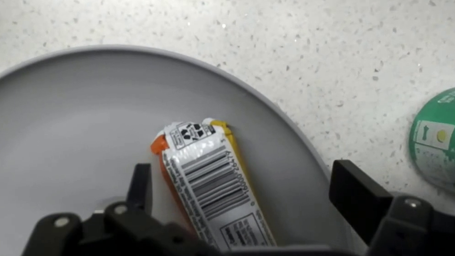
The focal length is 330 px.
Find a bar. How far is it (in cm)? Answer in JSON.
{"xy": [216, 182], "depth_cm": 17.0}
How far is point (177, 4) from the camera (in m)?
0.186
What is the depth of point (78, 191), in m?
0.199
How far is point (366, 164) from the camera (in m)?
0.193
